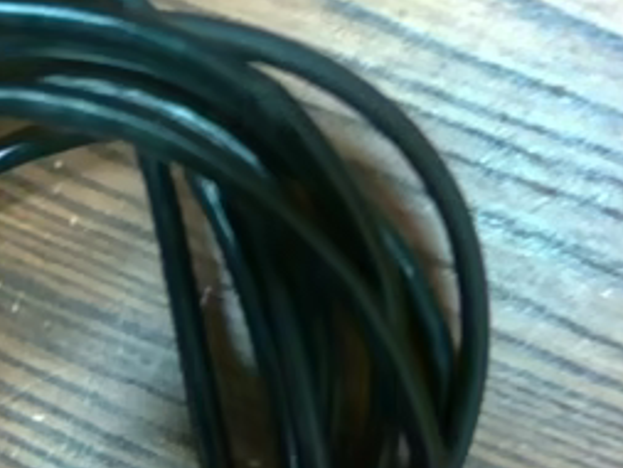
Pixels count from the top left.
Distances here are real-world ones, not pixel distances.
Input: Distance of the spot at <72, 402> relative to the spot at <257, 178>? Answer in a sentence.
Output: The distance of the spot at <257, 178> from the spot at <72, 402> is about 5.0 cm.
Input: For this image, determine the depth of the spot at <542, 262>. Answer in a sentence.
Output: Looking through the camera, the spot at <542, 262> is about 12.5 cm away.
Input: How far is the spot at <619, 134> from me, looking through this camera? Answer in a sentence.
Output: The depth of the spot at <619, 134> is 12.5 cm.
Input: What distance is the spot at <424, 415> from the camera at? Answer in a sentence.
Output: From the lens, the spot at <424, 415> is about 11.5 cm away.
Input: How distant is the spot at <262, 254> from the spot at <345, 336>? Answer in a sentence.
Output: The distance from the spot at <345, 336> to the spot at <262, 254> is 1.8 cm.
